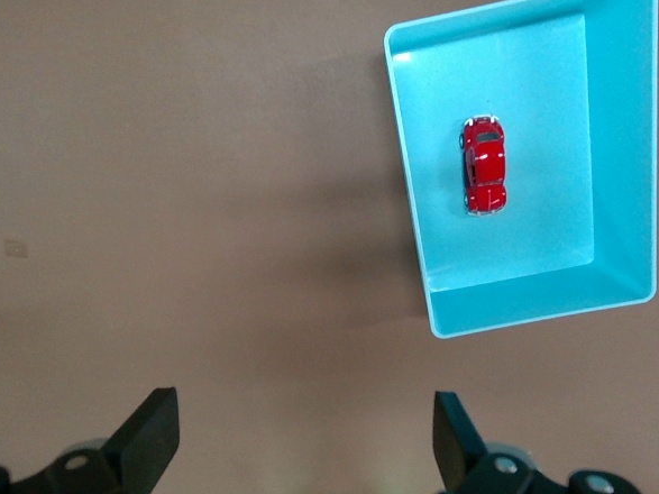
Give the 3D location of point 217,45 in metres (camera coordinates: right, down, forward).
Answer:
(-0.126, -0.227, 0.487)

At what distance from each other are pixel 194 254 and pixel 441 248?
1.030 feet

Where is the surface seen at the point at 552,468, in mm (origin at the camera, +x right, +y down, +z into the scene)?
(333, 331, 637)

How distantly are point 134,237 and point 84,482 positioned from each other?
1.635ft

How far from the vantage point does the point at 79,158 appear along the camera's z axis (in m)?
0.53

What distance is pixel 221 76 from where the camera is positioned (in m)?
0.50

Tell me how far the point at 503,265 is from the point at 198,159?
1.317ft

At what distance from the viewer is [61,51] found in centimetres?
49.4

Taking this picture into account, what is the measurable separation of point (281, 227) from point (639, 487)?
66.2 cm

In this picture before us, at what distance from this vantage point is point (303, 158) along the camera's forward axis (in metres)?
0.52

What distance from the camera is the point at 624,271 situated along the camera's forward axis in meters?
0.48

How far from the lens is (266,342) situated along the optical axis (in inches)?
23.34

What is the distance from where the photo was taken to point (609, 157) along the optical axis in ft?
1.55

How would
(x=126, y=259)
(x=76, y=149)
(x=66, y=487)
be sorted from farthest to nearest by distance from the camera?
1. (x=126, y=259)
2. (x=76, y=149)
3. (x=66, y=487)

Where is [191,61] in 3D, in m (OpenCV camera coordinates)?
(-0.157, -0.211, 0.493)

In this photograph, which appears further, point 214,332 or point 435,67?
point 214,332

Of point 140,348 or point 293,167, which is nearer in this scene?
point 293,167

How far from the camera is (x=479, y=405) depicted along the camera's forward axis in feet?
2.00

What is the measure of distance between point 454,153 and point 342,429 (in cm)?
41.4

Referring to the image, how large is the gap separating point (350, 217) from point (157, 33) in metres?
0.30

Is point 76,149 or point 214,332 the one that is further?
point 214,332

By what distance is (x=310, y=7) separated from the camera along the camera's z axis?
1.550 feet

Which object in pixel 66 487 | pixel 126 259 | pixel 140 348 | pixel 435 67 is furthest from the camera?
pixel 140 348
